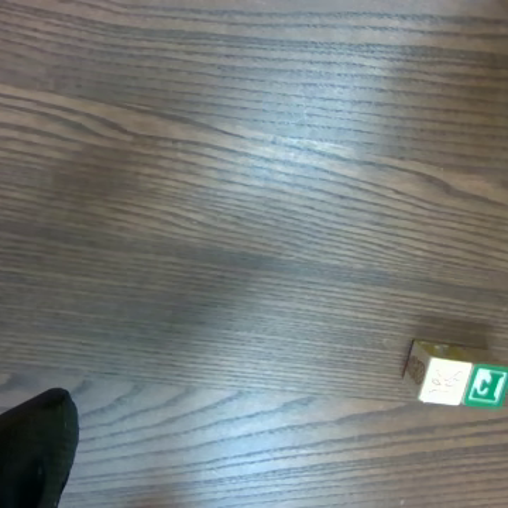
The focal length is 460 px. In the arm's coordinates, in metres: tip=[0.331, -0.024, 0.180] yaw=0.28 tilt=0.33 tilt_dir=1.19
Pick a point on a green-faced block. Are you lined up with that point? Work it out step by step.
Green-faced block: at (491, 376)
Where the gripper would land: (243, 249)
Gap right in the picture ~ 0.156 m
Gap up in the picture ~ -0.082 m
Picture right, in the arm's axes = (cos(yaw), sin(yaw)) = (cos(0.28), sin(0.28)) = (0.961, 0.276)
Picture up, in the arm's axes = (-sin(yaw), cos(yaw)) = (-0.276, 0.961)
Move = gap right * picture right + gap up * picture up = 0.156 * (0.961, 0.276) + (-0.082) * (-0.276, 0.961) = (0.173, -0.036) m
Goal = tip + move = (0.331, -0.024) + (0.173, -0.036) = (0.504, -0.060) m
Length of the move = sqrt(0.173**2 + (-0.036)**2) = 0.177 m
Lined up (within 0.02 m)? 0.177 >= 0.02, so no
